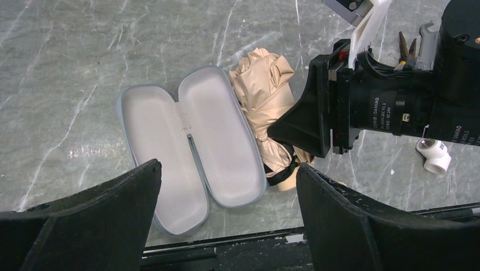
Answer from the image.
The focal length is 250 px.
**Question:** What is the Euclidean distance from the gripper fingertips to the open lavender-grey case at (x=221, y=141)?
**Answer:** 7.6 in.

